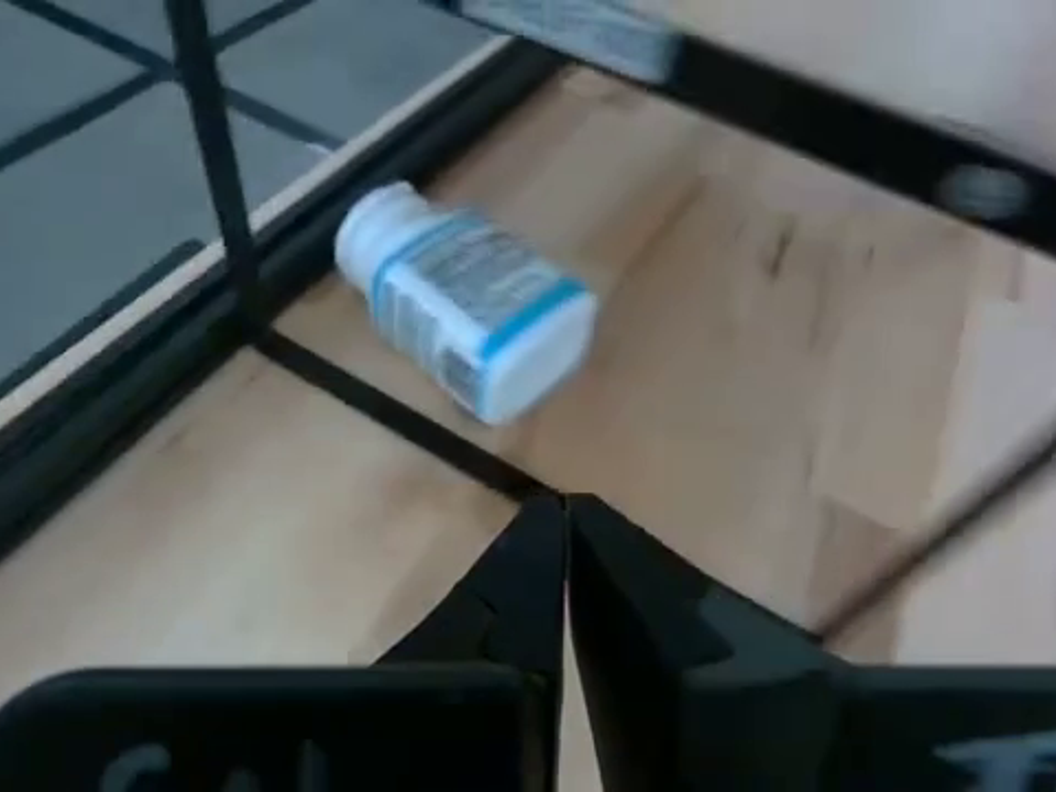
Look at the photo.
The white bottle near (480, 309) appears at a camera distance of 22.2 centimetres.
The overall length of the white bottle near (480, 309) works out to 9.3 centimetres.
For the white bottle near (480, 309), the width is 5.2 centimetres.
